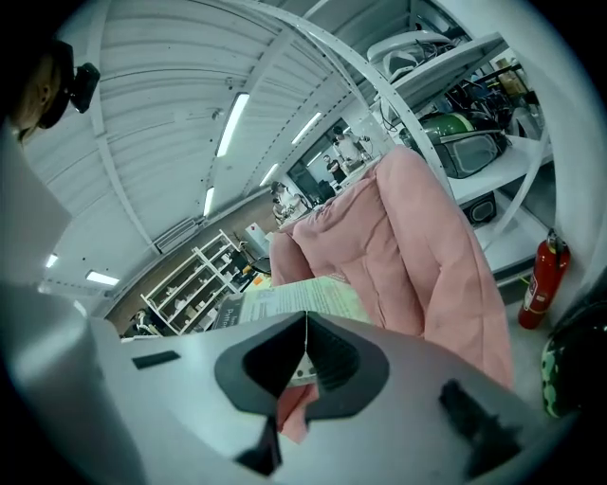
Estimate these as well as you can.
Question: Say how far the book at <294, 297> is from the seat at <417, 247>. Give it in centimeters. Number only.
Answer: 28.8

Question: Report the depth value at the book at <294, 297>. Give it in centimeters. Number only.
Answer: 27.0

Question: Of the surface at <288, 170> and the surface at <425, 204>, which has the smaller depth?
Answer: surface at <425, 204>

Question: How far off is the seat at <417, 247> from whoever took this picture, in centimeters? Number only.
Answer: 27.2

Question: Please estimate how far the surface at <364, 257> lies from the surface at <425, 204>. Give it in centimeters. Number only.
Answer: 25.0

Question: please estimate depth for the surface at <308, 127>
Give it in centimeters. Number only.
Answer: 357.0

Question: Straight-line distance, the surface at <360, 273> to the surface at <308, 127>, in centimeters? Number only.
Answer: 466.1

